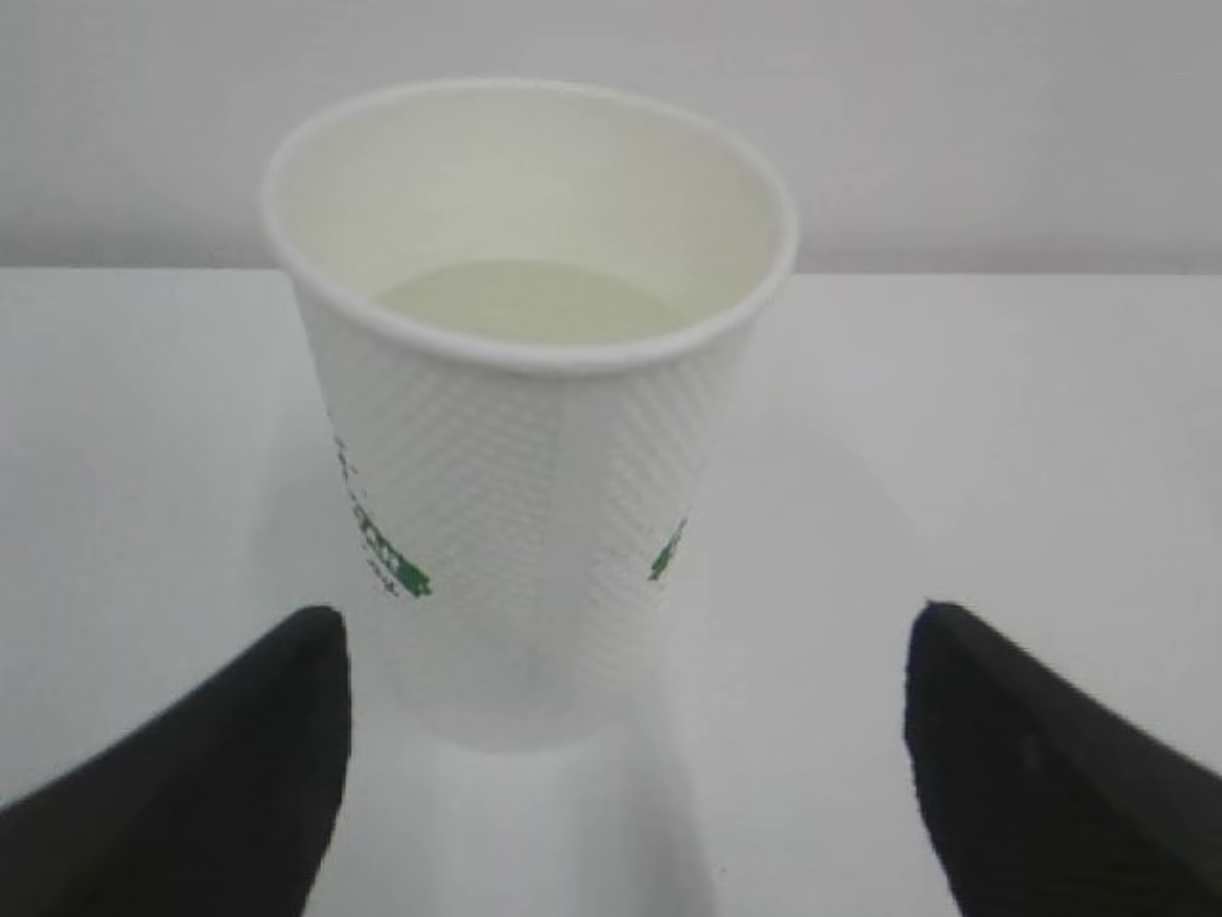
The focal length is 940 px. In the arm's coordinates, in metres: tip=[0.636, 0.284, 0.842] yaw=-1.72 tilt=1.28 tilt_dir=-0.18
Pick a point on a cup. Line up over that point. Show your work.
Cup: at (526, 478)
Where the gripper would land: below the image
Offset right in the image ≈ -0.016 m
Offset up in the image ≈ 0.016 m
Image right, in the arm's axes = (cos(yaw), sin(yaw)) = (cos(-1.72), sin(-1.72)) = (-0.149, -0.989)
Image up, in the arm's axes = (-sin(yaw), cos(yaw)) = (0.989, -0.149)
Move = offset right × image right + offset up × image up = -0.016 × (-0.149, -0.989) + 0.016 × (0.989, -0.149) = (0.018, 0.013) m
Target = tip + move = (0.636, 0.284) + (0.018, 0.013) = (0.654, 0.297) m
Length of the move = √(0.018² + 0.013²) = 0.022 m
Lined up before moving (within 0.02 m)? 0.022 ≥ 0.02, so no
